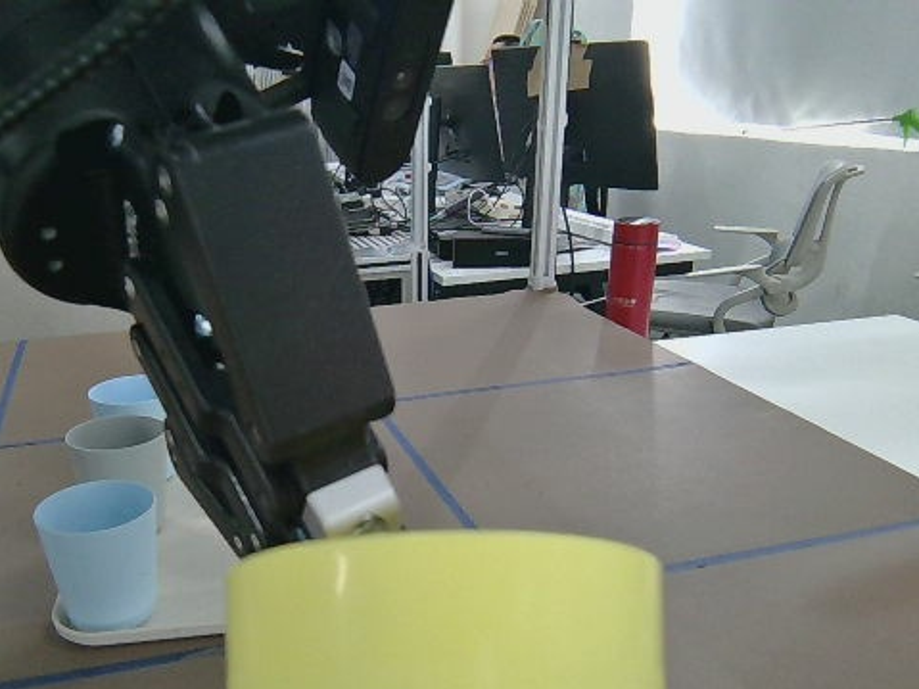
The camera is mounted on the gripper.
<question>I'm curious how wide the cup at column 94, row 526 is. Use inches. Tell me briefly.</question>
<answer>Maybe 2.7 inches.</answer>
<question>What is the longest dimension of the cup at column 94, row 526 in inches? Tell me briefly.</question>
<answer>About 3.9 inches.</answer>
